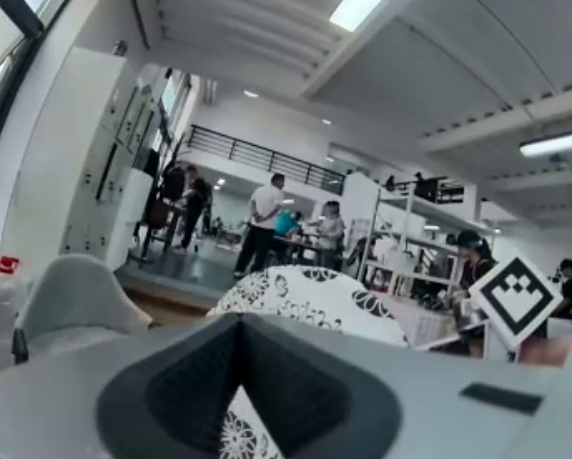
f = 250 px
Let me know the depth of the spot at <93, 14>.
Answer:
1.01 m
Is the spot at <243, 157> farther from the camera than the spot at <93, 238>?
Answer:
yes
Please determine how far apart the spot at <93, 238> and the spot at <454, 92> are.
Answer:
3.57 m
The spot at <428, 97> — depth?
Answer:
2.43 m
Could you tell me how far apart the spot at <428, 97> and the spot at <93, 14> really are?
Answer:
3.19 m
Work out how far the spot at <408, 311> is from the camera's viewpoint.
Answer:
1.94 m
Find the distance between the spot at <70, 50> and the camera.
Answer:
0.96 m
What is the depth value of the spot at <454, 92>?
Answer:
2.22 m
